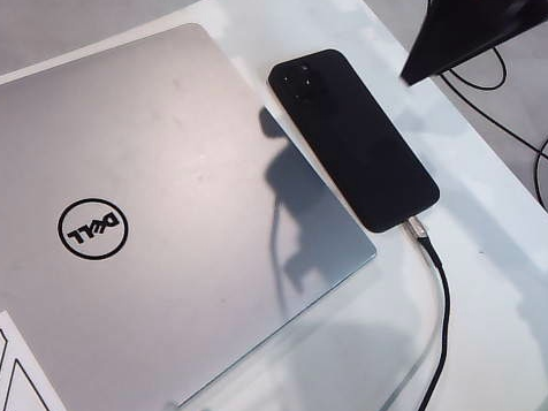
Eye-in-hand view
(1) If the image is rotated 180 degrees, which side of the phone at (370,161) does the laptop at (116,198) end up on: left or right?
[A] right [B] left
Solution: [A] right
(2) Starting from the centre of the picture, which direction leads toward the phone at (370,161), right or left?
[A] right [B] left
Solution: [A] right
